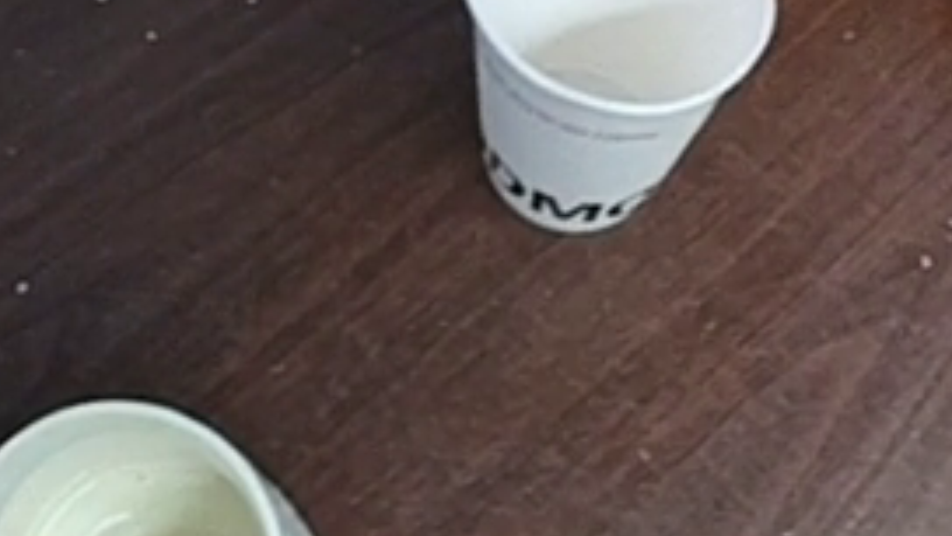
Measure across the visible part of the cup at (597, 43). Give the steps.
Actual size: about 8.4 cm
Endpoints: (478, 59), (770, 21)
Apparent size = sqrt((770 - 478)^2 + (59 - 21)^2) = 294 px
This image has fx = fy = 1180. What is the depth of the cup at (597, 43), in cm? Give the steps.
Depth = focal length * actual size / apparent size = 1180 * 8.4 / 294 = 33.7 cm
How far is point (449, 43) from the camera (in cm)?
43.7
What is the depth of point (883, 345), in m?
0.39
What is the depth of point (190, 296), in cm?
40.0
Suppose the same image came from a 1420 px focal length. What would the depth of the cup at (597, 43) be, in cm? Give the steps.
Depth = focal length * actual size / apparent size = 1420 * 8.4 / 294 = 40.6 cm
